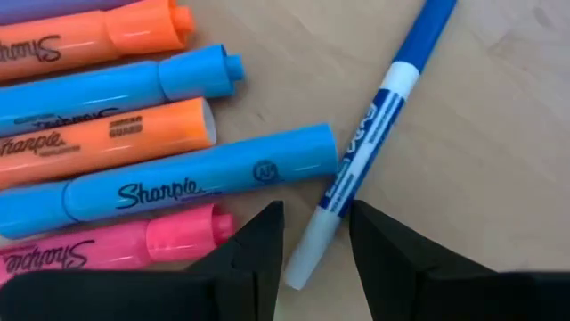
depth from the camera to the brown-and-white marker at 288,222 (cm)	Not in frame.
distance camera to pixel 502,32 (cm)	10.7
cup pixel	Not found.
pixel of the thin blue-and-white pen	378,115
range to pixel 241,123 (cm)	10.7
